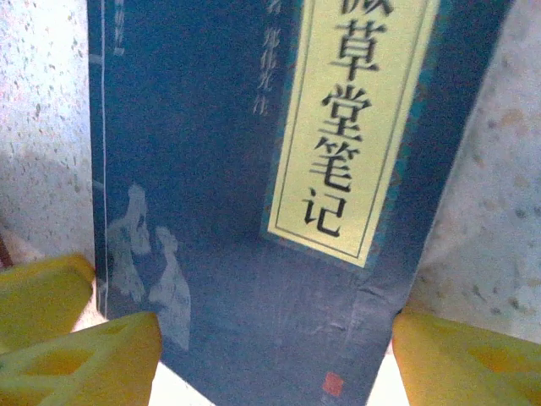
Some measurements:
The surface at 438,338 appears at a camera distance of 0.07 metres.
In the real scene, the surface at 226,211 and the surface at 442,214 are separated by 0.06 metres, point to point.
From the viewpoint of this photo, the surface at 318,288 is 0.10 metres away.
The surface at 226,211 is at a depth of 0.11 metres.
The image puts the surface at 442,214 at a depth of 0.08 metres.
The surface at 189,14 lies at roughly 0.10 metres from the camera.
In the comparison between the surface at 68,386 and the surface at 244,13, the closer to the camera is the surface at 68,386.
